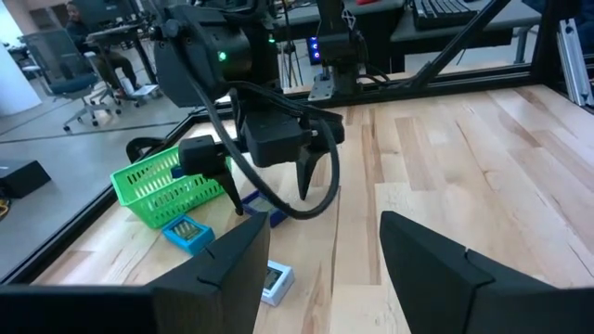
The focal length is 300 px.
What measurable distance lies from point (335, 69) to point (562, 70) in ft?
1.251

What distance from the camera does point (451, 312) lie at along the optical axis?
0.214 ft

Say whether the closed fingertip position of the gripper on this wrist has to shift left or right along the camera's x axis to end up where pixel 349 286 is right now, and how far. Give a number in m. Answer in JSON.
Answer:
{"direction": "right", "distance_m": 0.034}

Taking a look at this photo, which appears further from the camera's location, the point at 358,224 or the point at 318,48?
the point at 318,48

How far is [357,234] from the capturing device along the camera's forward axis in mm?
320

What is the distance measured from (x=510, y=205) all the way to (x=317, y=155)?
0.692 feet

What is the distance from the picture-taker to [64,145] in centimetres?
341.4

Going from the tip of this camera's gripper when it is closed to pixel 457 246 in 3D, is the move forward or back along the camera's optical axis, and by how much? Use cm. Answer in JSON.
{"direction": "back", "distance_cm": 3.3}

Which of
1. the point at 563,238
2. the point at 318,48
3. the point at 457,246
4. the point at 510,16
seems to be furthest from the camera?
the point at 510,16

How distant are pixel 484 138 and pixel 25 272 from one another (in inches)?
24.17

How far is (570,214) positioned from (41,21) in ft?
18.949

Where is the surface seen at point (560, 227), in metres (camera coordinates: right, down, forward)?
(0.244, 0.055, 0.279)

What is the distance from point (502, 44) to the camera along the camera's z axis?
0.758 metres

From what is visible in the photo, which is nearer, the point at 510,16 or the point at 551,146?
the point at 551,146

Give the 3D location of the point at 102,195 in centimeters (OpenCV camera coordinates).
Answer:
(-30.6, 4.0, 46.3)

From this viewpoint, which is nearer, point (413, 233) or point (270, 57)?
point (413, 233)

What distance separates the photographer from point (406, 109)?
554 mm

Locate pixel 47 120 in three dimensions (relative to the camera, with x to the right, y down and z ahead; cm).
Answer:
(-375.2, -73.8, 442.7)

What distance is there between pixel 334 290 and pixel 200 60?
219mm

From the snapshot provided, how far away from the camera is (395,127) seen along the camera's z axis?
0.506 meters

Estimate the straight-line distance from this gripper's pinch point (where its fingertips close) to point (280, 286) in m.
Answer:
0.183

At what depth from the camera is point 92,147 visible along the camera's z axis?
10.603 feet

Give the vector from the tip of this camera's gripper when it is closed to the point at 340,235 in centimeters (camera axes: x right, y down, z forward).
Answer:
(3.3, 5.1, 21.3)

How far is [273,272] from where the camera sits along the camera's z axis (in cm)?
28.0

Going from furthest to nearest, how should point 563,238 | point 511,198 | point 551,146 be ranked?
1. point 551,146
2. point 511,198
3. point 563,238

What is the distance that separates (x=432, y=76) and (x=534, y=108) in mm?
174

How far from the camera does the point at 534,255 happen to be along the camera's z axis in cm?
25.9
